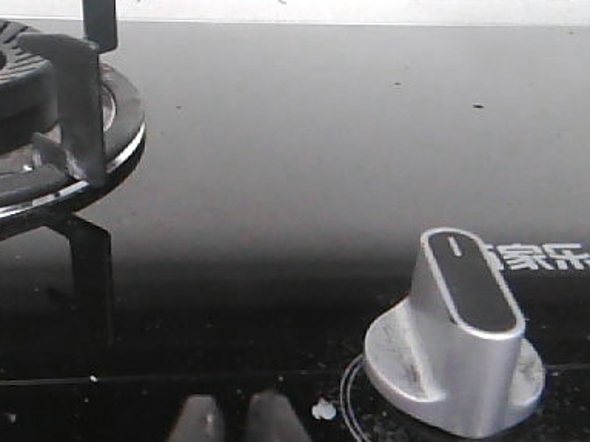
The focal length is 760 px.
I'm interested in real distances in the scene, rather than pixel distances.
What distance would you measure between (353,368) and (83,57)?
0.432 ft

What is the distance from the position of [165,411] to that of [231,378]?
21 mm

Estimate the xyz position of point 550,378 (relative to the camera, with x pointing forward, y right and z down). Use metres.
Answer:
(0.215, 0.070, 0.043)

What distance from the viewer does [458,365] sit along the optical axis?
6.80 inches

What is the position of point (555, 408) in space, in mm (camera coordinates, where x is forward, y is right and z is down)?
(205, 68, 49)

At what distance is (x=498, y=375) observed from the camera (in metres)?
0.171

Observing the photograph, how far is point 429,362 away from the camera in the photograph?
0.182m

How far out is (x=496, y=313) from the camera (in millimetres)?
172

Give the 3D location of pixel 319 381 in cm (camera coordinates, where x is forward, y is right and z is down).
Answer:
(20.6, 0.7, 4.3)

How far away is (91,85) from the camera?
0.821ft

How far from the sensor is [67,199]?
277 millimetres

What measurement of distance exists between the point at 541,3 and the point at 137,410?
495 mm

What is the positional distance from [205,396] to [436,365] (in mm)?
60

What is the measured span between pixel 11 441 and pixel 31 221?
0.345ft

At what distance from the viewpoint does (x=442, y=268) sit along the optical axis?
0.607 ft

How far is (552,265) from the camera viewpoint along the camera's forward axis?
0.881 feet

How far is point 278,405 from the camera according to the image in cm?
11.0

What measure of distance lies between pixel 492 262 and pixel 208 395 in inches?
3.13
